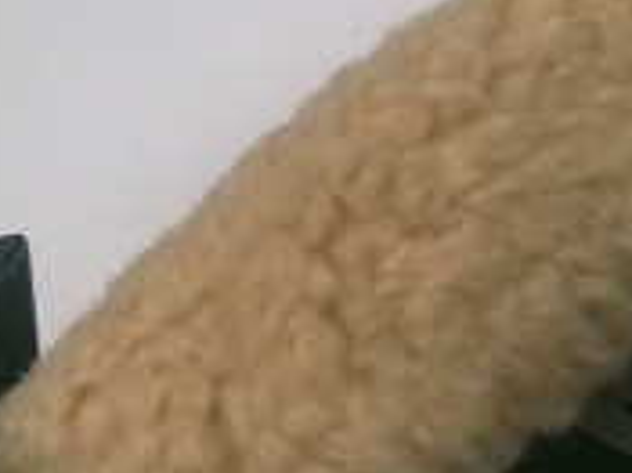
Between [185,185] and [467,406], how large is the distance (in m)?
0.185

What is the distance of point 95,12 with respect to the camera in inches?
11.82

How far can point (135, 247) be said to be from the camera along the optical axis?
0.246 meters

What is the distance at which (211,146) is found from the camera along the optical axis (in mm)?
242

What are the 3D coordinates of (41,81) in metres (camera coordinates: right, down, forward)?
(-0.109, -0.062, 0.305)

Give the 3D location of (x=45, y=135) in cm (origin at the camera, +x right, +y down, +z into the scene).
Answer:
(-10.3, -3.8, 29.1)

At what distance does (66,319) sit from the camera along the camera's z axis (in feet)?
0.826

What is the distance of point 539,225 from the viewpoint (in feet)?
0.219

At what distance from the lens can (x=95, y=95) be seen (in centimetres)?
28.3

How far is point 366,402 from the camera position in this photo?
0.066 m

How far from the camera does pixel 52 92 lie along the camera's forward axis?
0.299m

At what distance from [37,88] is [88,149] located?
5.1 cm

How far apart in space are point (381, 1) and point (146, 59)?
0.094 metres

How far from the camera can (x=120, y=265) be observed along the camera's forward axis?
247mm

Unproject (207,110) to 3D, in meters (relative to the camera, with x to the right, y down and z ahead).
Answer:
(-0.035, -0.040, 0.248)
